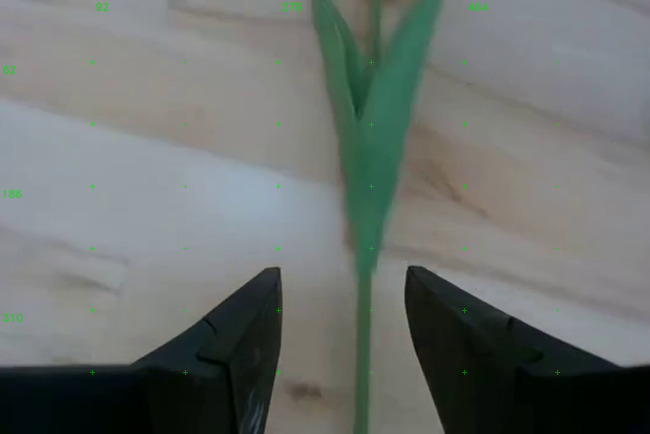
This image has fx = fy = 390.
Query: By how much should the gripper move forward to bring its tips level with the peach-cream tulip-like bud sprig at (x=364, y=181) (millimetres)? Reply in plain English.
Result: 48 mm along the approach axis.
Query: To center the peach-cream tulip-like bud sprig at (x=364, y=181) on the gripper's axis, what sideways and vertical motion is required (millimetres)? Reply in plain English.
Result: About 11 mm right and 17 mm up.
